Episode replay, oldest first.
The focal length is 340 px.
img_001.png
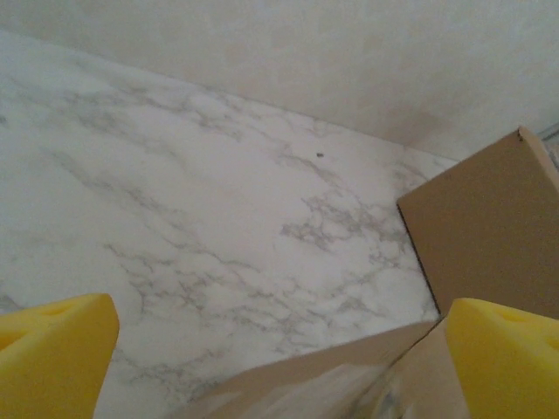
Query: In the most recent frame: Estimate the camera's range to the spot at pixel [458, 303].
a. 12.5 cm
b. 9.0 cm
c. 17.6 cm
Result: b.
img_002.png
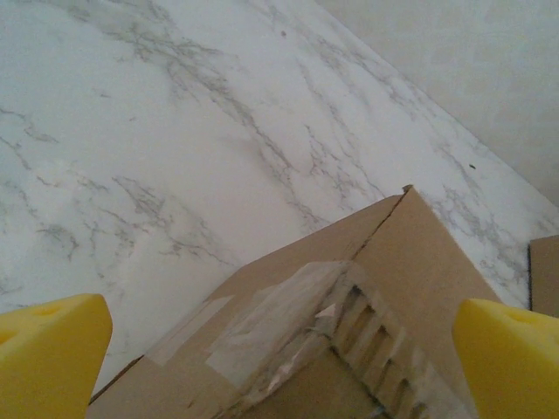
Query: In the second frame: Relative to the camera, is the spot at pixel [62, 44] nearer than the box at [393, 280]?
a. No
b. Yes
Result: a.
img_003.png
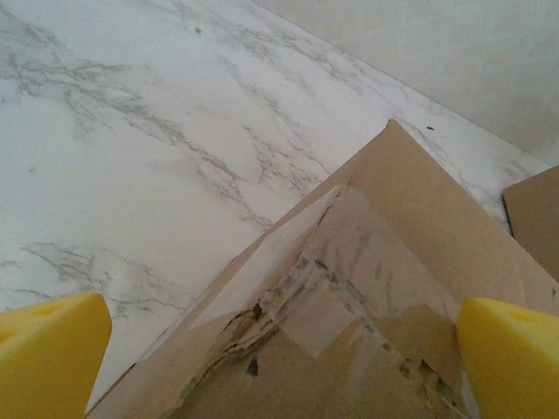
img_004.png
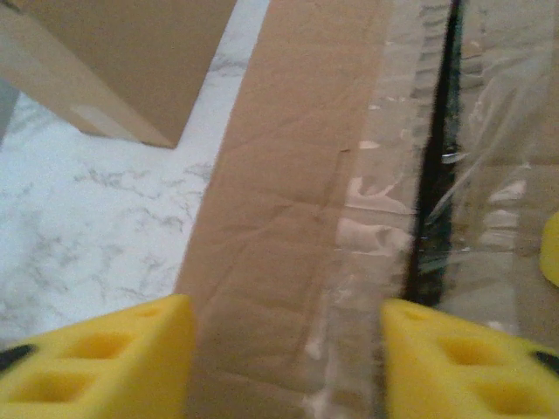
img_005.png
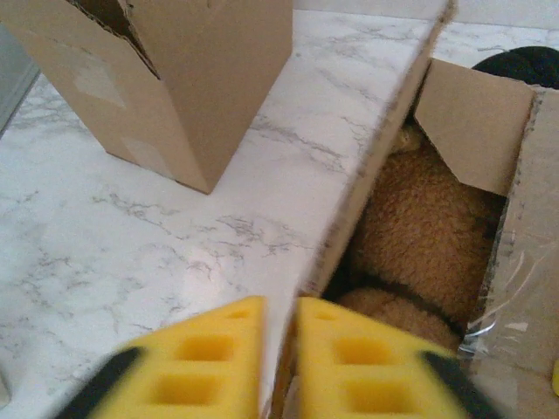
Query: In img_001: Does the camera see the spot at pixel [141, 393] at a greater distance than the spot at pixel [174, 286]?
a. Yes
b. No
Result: b.
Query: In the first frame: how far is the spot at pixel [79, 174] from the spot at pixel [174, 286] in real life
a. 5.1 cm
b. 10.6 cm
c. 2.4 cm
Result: b.
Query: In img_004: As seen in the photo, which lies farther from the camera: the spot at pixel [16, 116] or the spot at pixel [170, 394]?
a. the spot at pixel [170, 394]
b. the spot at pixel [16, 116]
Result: b.
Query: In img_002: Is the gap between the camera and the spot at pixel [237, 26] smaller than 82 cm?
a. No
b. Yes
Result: b.
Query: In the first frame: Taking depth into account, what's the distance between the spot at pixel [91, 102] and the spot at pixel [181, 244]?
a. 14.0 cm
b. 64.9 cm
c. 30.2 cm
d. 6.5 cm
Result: a.
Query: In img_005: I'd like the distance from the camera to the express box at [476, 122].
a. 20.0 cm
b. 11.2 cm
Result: a.
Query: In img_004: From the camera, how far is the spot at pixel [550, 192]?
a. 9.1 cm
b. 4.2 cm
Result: a.
